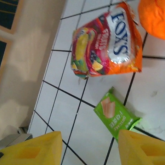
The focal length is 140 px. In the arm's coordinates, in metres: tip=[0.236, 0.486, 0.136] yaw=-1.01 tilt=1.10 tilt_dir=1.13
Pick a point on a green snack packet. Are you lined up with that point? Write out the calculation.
Green snack packet: pixel (114, 118)
Where the gripper would land if lowered vertically: (160, 138)
Gap right in the image ≈ -0.052 m
Gap up in the image ≈ 0.029 m
Image right, in the arm's axes = (cos(yaw), sin(yaw)) = (cos(-1.01), sin(-1.01)) = (0.532, -0.847)
Image up, in the arm's axes = (-sin(yaw), cos(yaw)) = (0.847, 0.532)
Move = gap right * image right + gap up * image up = -0.052 * (0.532, -0.847) + 0.029 * (0.847, 0.532) = (-0.003, 0.059) m
Goal = tip + move = (0.236, 0.486) + (-0.003, 0.059) = (0.233, 0.545) m
Distance to move = sqrt((-0.003)^2 + 0.059^2) = 0.059 m
Lined up (within 0.02 m)? 0.059 >= 0.02, so no
